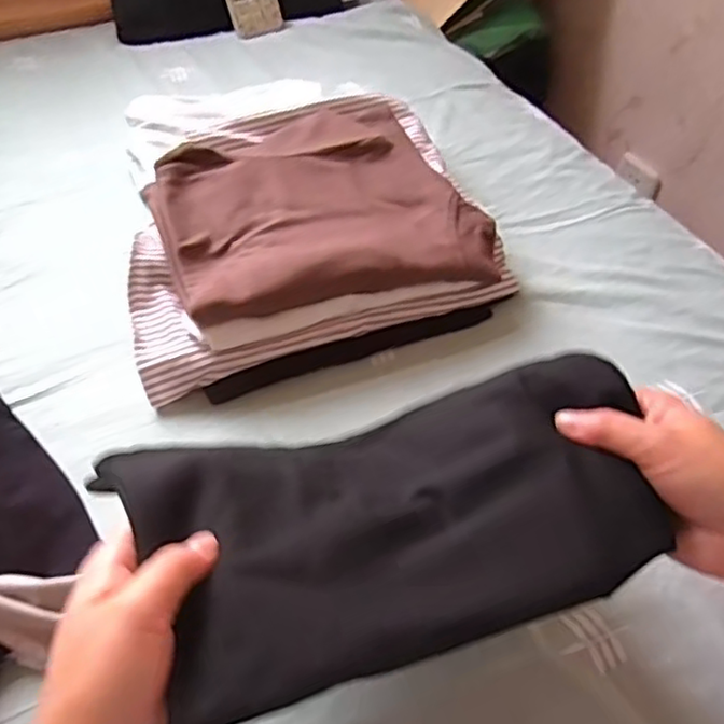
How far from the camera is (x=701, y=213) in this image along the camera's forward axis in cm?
113.1

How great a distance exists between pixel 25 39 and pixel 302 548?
1.11 meters

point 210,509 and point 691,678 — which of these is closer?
point 210,509

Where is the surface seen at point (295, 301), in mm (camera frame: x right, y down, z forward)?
(-58, -49, 610)

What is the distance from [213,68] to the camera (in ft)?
3.48

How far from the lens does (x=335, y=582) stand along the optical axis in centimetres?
30.4

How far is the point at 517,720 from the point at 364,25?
1006 millimetres

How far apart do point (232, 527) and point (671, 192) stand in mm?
1056

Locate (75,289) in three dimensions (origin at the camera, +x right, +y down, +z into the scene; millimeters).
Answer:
(-290, -71, 712)

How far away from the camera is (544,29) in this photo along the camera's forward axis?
1.26 meters

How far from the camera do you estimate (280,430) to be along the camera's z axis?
1.954 feet

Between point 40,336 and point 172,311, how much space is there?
14.8cm

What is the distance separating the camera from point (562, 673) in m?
0.46

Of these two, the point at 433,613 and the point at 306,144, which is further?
the point at 306,144

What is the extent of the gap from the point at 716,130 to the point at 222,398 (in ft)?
2.74

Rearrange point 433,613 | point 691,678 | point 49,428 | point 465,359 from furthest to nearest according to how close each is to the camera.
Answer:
point 465,359 → point 49,428 → point 691,678 → point 433,613

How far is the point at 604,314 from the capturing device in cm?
69.1

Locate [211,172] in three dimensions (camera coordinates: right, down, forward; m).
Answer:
(-0.146, -0.177, 0.694)

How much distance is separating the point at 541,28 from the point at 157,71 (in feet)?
2.09

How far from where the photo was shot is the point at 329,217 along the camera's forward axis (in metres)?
0.69

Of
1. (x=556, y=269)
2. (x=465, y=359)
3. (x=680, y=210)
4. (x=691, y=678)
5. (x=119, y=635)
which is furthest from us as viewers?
(x=680, y=210)

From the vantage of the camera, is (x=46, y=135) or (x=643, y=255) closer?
(x=643, y=255)

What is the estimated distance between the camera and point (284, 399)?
24.56 inches
